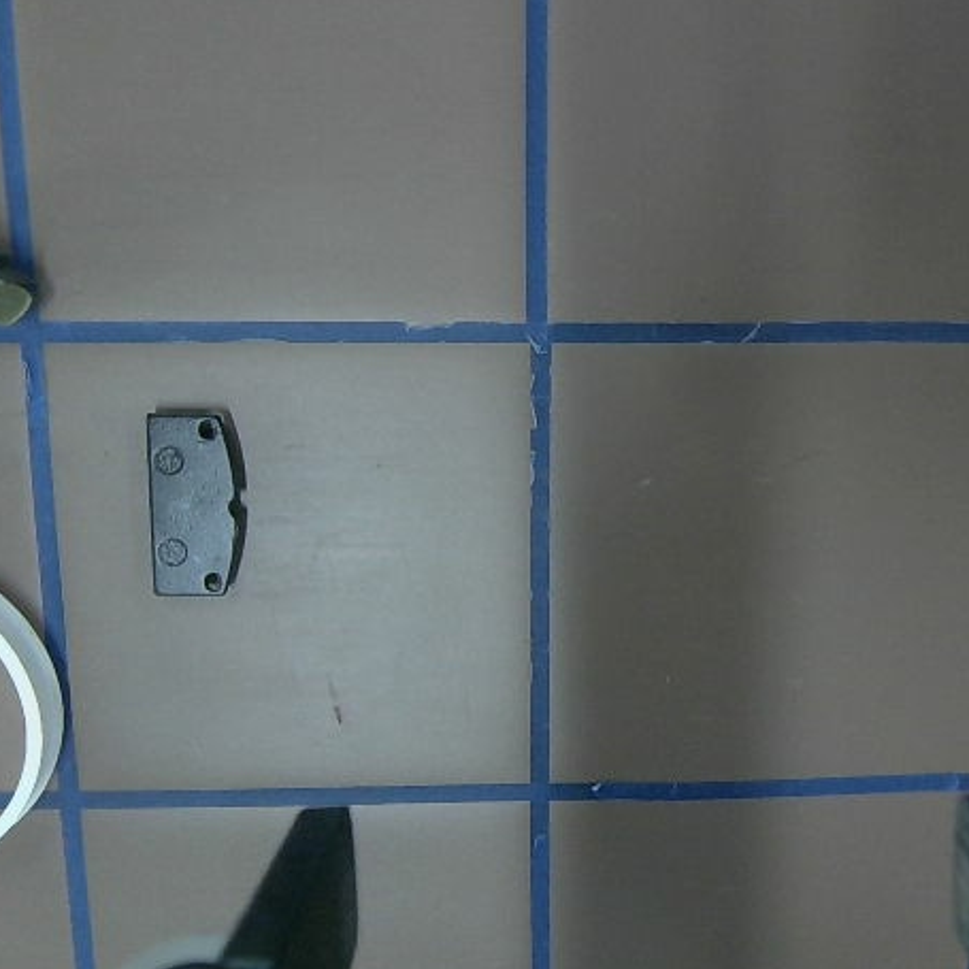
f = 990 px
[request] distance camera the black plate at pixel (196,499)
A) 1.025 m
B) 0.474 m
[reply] B)
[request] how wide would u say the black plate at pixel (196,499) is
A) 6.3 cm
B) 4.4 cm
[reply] B)
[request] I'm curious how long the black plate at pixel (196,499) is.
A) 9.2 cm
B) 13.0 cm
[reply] A)
